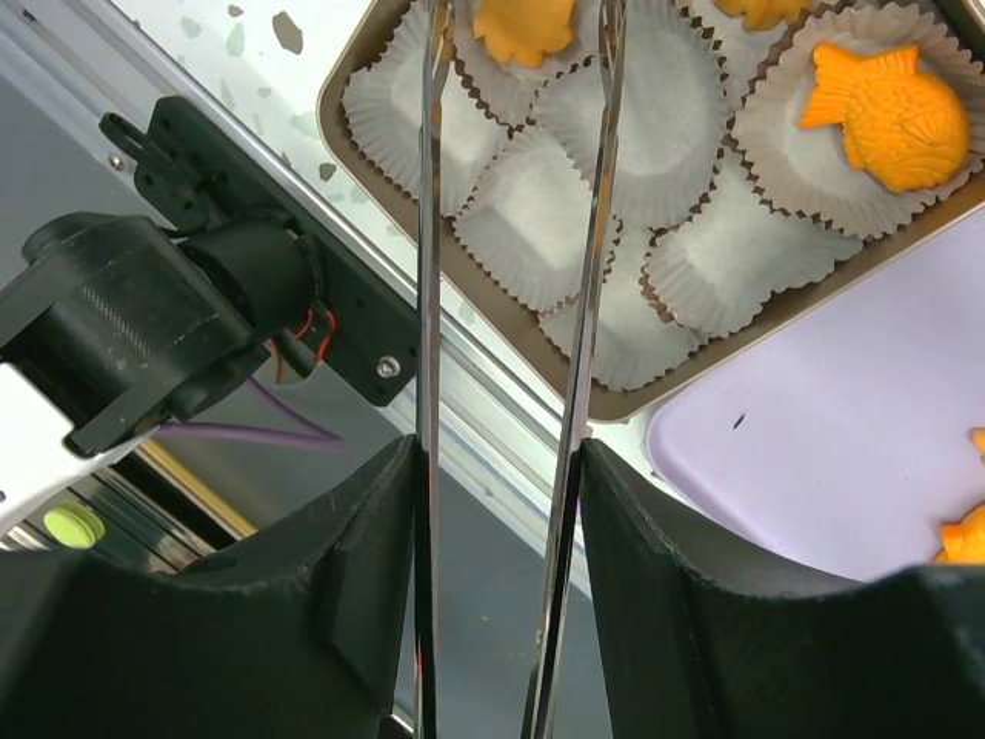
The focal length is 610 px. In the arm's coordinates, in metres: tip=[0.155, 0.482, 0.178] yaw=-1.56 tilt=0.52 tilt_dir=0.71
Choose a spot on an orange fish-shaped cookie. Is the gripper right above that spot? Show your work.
Orange fish-shaped cookie: at (908, 130)
Where the gripper would land: (617, 275)
Gap right in the picture ≈ 0.097 m
Gap up in the picture ≈ 0.066 m
Picture right, in the arm's axes = (cos(yaw), sin(yaw)) = (cos(-1.56), sin(-1.56)) = (0.011, -1.000)
Picture up, in the arm's axes = (-sin(yaw), cos(yaw)) = (1.000, 0.011)
Move = gap right × picture right + gap up × picture up = 0.097 × (0.011, -1.000) + 0.066 × (1.000, 0.011) = (0.067, -0.096) m
Goal = tip + move = (0.155, 0.482) + (0.067, -0.096) = (0.222, 0.386) m
Distance to move = √(0.067² + (-0.096)²) = 0.117 m
Lined up (within 0.02 m)? 0.117 ≥ 0.02, so no
